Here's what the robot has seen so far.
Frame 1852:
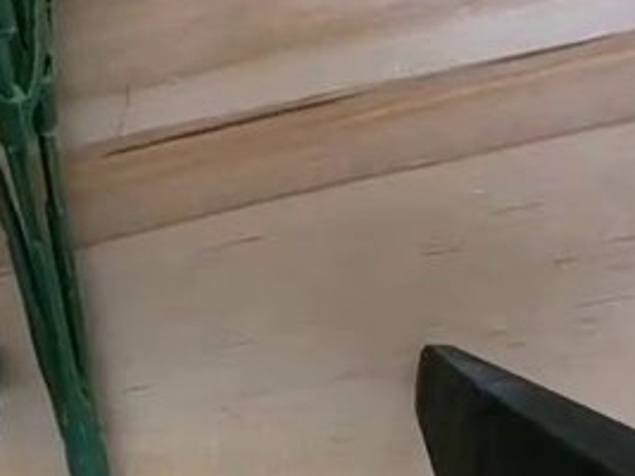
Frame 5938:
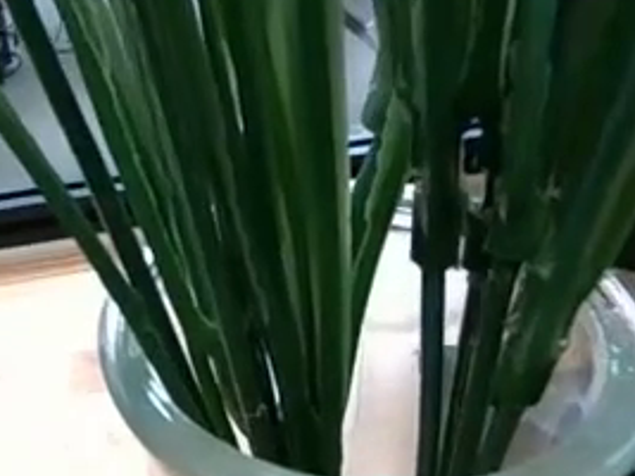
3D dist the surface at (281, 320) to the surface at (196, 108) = 1 in
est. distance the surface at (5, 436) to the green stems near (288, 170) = 8 in
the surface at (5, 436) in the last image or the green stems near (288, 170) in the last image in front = the green stems near (288, 170) in the last image
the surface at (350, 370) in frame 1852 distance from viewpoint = 5 in
